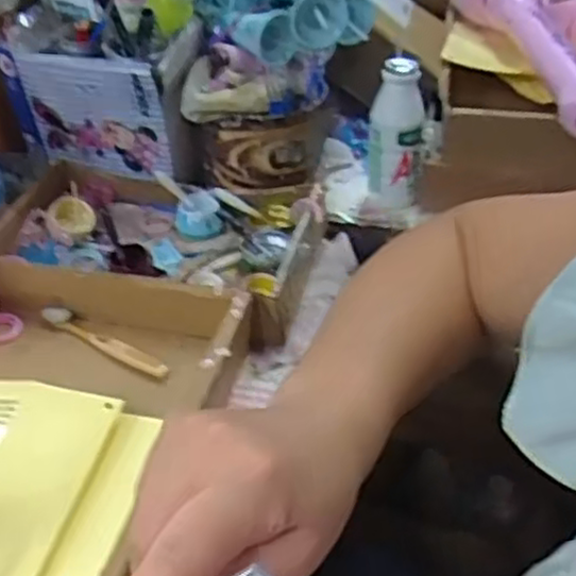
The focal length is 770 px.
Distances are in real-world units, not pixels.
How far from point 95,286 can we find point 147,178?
0.186m

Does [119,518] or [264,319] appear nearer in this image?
[119,518]

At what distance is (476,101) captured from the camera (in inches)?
30.18

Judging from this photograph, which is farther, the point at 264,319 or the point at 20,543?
the point at 264,319

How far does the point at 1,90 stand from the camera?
750 mm

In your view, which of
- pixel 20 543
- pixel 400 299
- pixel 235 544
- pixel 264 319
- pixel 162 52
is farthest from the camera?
pixel 162 52

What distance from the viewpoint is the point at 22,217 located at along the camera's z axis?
714mm

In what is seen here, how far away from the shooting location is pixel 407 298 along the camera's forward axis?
0.413m

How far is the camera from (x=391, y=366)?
37.7 centimetres

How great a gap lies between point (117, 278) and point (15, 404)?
134 millimetres

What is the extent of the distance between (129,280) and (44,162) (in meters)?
0.262

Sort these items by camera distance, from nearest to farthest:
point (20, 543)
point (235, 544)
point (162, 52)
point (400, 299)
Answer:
1. point (235, 544)
2. point (400, 299)
3. point (20, 543)
4. point (162, 52)

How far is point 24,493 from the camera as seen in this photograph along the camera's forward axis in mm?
497

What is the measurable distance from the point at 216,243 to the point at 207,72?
0.545ft

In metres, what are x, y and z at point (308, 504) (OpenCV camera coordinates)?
(0.007, 0.077, 0.279)

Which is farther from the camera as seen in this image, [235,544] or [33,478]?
[33,478]

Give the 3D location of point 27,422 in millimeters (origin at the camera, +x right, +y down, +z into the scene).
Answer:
(-187, 96, 533)

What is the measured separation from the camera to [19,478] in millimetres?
504

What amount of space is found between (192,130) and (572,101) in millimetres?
336

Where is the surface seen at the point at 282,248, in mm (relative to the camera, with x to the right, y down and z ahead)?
(-7, -37, 717)

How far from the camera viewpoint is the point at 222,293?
61.3 centimetres

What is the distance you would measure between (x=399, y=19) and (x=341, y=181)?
9.77 inches

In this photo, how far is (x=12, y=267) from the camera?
2.106ft
